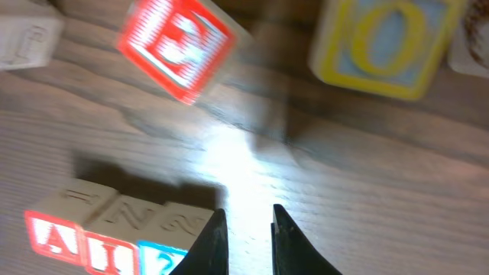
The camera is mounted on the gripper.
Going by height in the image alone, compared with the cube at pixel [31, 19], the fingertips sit lower.
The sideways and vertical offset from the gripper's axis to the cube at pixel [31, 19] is 8 cm left and 7 cm up.
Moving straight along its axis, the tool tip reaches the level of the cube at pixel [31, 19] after 4 cm.
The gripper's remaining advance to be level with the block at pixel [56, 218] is 2 cm.
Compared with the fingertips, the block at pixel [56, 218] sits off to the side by 9 cm left.
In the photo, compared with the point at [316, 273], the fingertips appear higher.
